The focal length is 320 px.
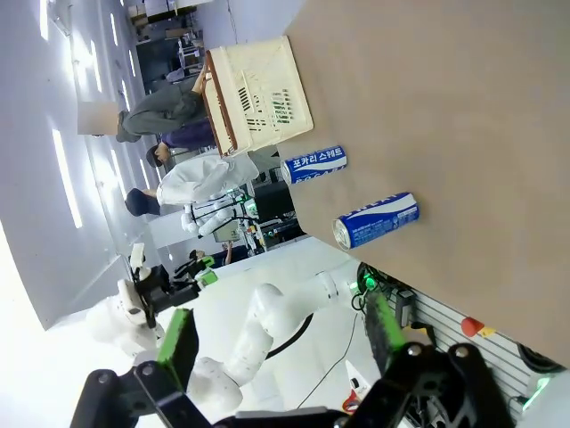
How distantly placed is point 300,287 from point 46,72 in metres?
3.79

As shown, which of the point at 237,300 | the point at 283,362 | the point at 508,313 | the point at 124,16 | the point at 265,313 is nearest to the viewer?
the point at 508,313

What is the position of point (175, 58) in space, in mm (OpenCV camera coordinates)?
(-2331, -3446, 5929)

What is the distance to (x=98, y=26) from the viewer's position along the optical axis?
14.646 feet

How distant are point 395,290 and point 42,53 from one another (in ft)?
13.56

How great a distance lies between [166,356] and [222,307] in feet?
6.08

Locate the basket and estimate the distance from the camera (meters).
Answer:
(259,99), 0.716 meters

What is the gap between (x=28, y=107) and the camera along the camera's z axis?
89.88 inches

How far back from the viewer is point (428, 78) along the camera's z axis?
356 millimetres

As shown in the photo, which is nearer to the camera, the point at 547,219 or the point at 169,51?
the point at 547,219

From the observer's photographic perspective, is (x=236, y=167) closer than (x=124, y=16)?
Yes

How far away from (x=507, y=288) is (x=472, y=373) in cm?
33.5

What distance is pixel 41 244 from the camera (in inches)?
85.97

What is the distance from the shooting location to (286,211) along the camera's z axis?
3.52 meters

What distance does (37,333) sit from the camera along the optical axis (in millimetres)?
1336

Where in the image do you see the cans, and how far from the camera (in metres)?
[313, 164], 0.642 metres

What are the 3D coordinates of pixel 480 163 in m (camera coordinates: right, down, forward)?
(0.231, -0.067, 0.326)

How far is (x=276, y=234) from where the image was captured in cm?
385.0

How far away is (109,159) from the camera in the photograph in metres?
4.24
